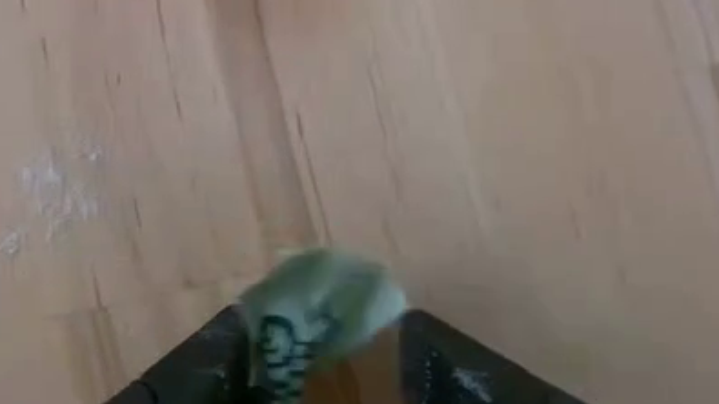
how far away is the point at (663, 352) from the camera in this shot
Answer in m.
I'd estimate 0.126 m.
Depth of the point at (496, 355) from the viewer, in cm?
Roughly 8.6 cm.
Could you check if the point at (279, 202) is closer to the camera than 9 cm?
no
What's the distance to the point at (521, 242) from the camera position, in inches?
Maybe 4.9 in.
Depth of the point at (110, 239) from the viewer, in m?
The camera is 0.113 m from the point at (110, 239).
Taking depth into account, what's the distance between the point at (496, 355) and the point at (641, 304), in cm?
Around 5.6 cm, point to point.
